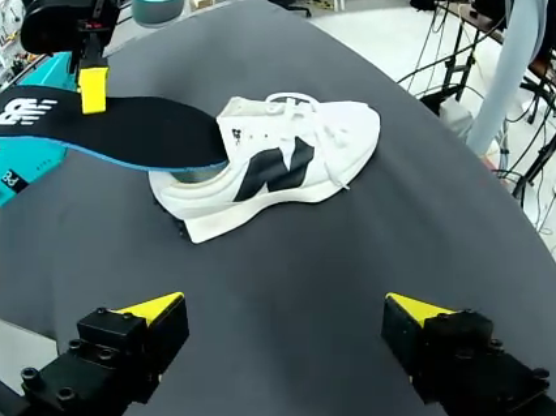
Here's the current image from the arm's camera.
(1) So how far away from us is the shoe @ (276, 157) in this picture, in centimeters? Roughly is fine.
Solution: 28 centimeters
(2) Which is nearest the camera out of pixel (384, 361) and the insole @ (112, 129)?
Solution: the insole @ (112, 129)
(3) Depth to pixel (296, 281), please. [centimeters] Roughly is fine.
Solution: 28 centimeters
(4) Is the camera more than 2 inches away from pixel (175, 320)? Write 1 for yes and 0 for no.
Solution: 1
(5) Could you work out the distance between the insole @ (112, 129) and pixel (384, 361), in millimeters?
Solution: 323 millimeters
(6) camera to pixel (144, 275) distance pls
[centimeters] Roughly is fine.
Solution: 31 centimeters
